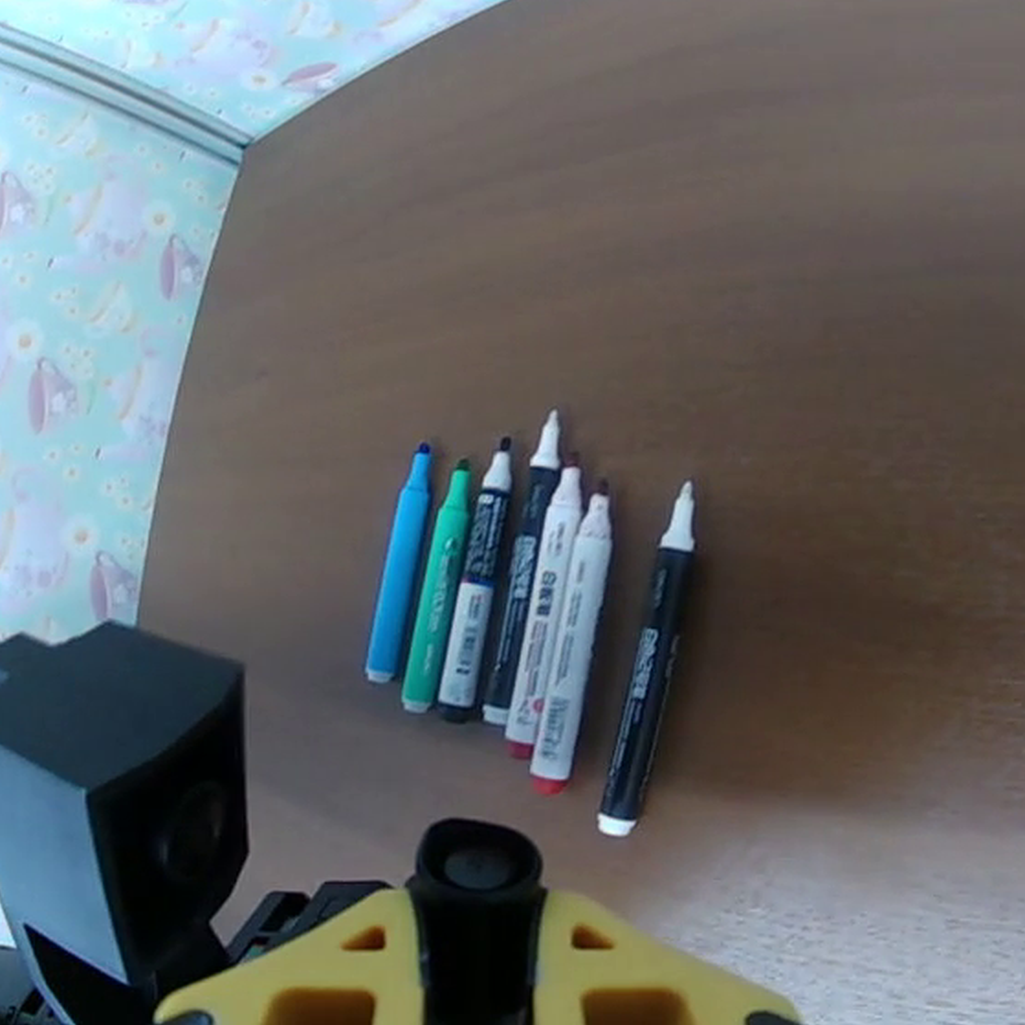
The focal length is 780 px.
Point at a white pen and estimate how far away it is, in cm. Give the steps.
Pixel: (558, 725)
Edge pixels: (545, 793), (604, 481)
Apparent size = sqrt((604 - 545)**2 + (793 - 481)**2) = 318 px
Physical size ~ 13.2 cm
Depth = focal length * physical size / apparent size = 780 * 13.2 / 318 = 32.4 cm
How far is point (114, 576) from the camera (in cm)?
65.8
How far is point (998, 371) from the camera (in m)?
0.224
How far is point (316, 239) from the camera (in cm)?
53.0
